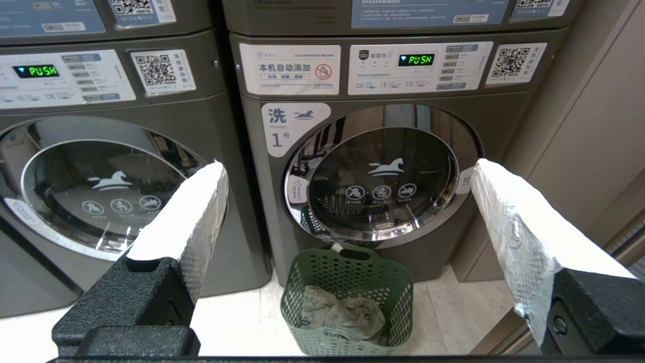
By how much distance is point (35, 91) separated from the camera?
0.63 meters

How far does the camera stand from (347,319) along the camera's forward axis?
3.746 ft

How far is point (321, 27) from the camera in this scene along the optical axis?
587 millimetres

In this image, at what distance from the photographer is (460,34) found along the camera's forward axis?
0.61 metres

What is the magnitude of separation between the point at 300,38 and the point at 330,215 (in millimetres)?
521

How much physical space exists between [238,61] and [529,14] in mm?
557

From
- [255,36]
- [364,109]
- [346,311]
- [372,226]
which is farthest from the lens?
[346,311]

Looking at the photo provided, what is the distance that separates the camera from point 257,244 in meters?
1.12

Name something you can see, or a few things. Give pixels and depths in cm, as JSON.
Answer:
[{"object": "pale floor", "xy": [237, 322], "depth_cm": 122.1}, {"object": "faded grey-blue denim clothes", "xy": [339, 315], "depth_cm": 114.0}]

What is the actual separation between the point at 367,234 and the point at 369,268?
0.15 metres

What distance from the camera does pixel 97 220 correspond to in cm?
92.0

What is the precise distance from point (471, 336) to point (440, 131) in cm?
82.7

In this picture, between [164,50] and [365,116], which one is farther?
[365,116]

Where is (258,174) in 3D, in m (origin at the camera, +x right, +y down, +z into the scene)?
(-0.172, -0.019, 0.880)

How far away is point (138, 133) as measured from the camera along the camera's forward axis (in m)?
0.74

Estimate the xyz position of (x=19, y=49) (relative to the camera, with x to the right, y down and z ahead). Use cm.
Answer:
(-53.2, -23.2, 57.4)

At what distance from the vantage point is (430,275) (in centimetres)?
129.0

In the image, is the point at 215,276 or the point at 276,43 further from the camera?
the point at 215,276
